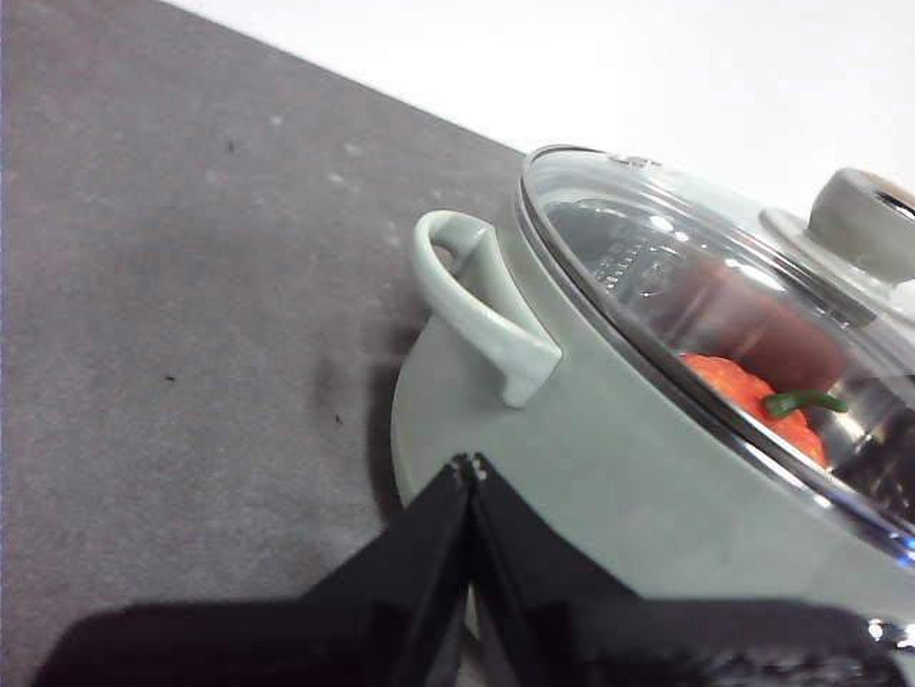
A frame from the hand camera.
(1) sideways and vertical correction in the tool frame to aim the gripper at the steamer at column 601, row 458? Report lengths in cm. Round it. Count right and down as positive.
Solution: +4, +2
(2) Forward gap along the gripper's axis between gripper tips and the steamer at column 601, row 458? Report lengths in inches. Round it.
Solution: 2
